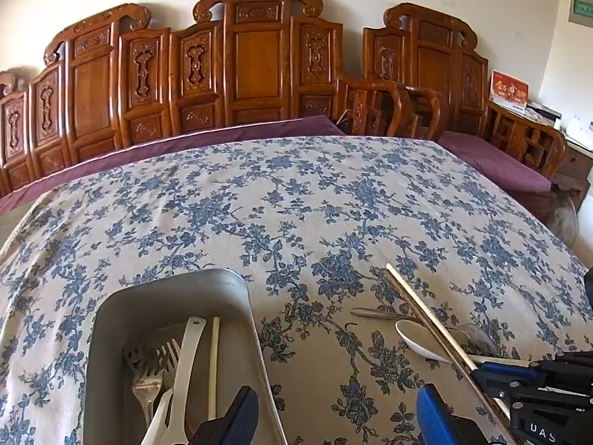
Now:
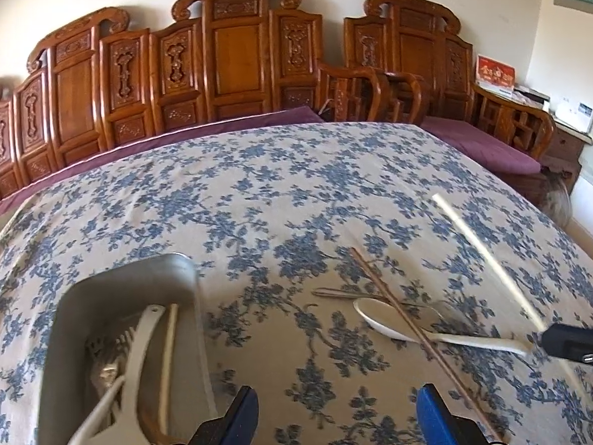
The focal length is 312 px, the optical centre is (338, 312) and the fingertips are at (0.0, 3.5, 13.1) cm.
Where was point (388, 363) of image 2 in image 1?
[423, 381]
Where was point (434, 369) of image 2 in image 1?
[464, 387]
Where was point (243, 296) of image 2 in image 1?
[285, 312]
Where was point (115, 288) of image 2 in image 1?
[157, 300]
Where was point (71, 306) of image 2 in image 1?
[110, 316]
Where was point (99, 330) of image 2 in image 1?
[135, 340]
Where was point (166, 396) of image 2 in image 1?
[213, 410]
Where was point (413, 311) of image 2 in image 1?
[444, 332]
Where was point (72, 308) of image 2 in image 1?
[111, 318]
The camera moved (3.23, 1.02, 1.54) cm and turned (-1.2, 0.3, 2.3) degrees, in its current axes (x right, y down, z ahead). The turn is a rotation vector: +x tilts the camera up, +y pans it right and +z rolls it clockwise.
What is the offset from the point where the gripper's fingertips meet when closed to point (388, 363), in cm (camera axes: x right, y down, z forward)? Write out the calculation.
Match in image 1: (423, 381)
Lens distortion: too large to triangulate
Depth by eye ≈ 22.5 cm
Right of the camera ≈ 3.7 cm
Down from the camera ≈ 3.8 cm
Offset = (right, down, depth) − fingertips = (3.7, 3.8, 22.5) − (0.0, 3.5, 13.1) = (3.7, 0.3, 9.4) cm
Between the fingers? no
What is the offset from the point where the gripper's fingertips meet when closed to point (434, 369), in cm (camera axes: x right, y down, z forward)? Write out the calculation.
Match in image 1: (464, 387)
Lens distortion: too large to triangulate
Depth by eye ≈ 22.5 cm
Right of the camera ≈ 7.3 cm
Down from the camera ≈ 4.3 cm
Offset = (right, down, depth) − fingertips = (7.3, 4.3, 22.5) − (0.0, 3.5, 13.1) = (7.3, 0.8, 9.4) cm
Between the fingers? no
